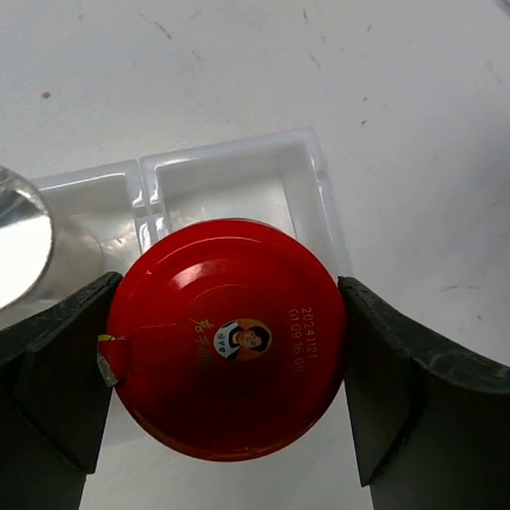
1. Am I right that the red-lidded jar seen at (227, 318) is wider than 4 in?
no
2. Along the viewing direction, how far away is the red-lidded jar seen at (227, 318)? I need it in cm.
about 11.6 cm
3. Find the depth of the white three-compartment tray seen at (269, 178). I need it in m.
about 0.384 m
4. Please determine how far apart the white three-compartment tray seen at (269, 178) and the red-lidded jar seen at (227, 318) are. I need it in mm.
about 277 mm
